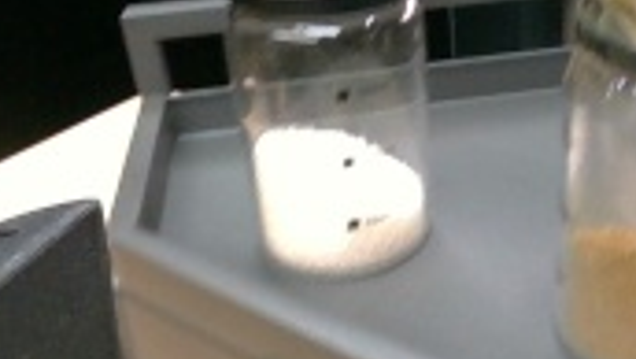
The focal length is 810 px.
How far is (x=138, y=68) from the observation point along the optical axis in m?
0.356

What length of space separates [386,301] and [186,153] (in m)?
0.128

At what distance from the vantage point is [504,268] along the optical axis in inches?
10.44

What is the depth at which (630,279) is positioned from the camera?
0.657 feet

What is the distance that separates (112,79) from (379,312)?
4.054ft

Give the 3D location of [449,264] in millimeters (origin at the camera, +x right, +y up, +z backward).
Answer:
(45, -29, -270)

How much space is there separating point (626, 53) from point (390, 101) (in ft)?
0.290

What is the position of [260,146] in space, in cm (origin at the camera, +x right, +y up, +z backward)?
(-1.7, 1.1, -26.2)

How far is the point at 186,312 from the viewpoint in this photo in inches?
8.77

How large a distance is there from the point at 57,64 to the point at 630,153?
1.250 metres

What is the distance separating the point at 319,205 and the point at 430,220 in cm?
5.3

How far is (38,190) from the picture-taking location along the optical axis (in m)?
0.483

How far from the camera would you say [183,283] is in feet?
0.716

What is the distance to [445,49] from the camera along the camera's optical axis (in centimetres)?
141.7

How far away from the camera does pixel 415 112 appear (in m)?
0.265

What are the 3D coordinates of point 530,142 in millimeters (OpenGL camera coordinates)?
(90, 16, -330)

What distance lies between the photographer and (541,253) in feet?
0.882
